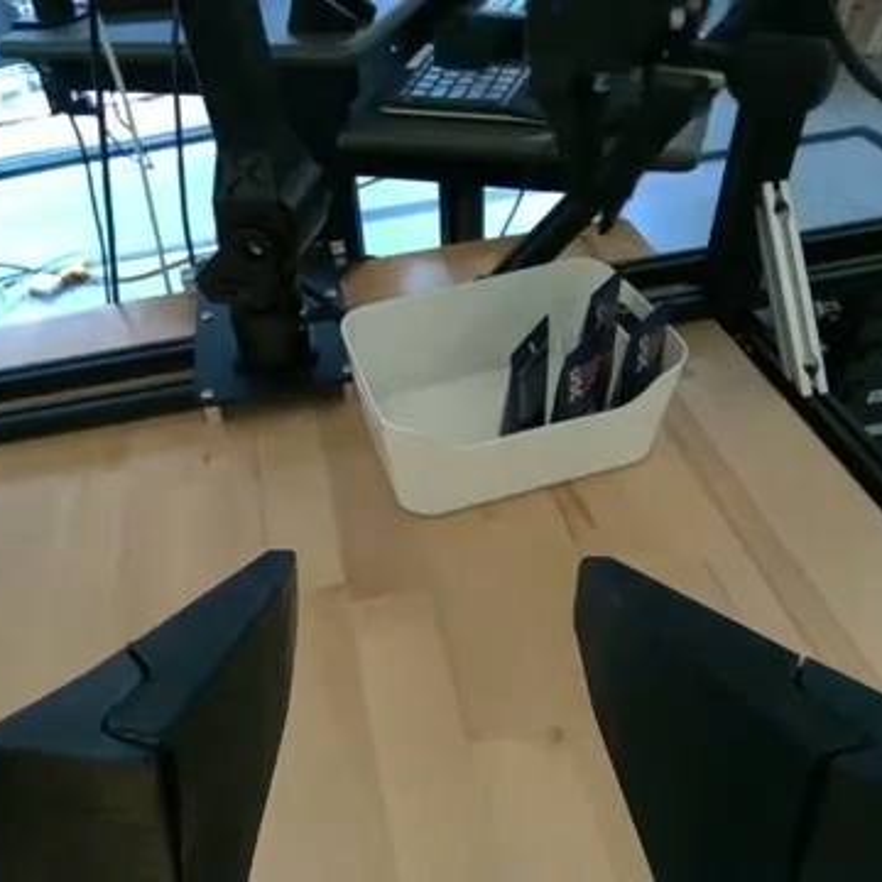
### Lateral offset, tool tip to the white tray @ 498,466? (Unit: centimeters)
7.3 centimeters right.

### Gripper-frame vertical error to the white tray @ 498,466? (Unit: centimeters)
12.3 centimeters down.

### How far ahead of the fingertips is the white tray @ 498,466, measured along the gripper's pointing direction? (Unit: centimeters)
Approximately 36.3 centimeters.

